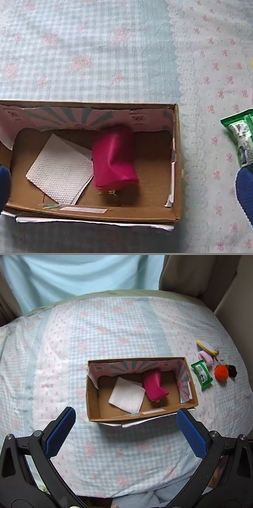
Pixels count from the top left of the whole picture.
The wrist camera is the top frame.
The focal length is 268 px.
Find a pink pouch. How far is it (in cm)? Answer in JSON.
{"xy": [115, 156], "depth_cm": 40.7}
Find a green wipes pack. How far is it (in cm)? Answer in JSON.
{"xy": [249, 139], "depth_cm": 39.7}
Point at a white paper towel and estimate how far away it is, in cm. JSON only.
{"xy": [62, 170], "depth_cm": 45.3}
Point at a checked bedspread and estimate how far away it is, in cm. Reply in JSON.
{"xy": [99, 36], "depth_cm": 58.7}
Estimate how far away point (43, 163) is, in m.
0.457
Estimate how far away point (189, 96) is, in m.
0.493
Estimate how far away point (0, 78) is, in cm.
58.0
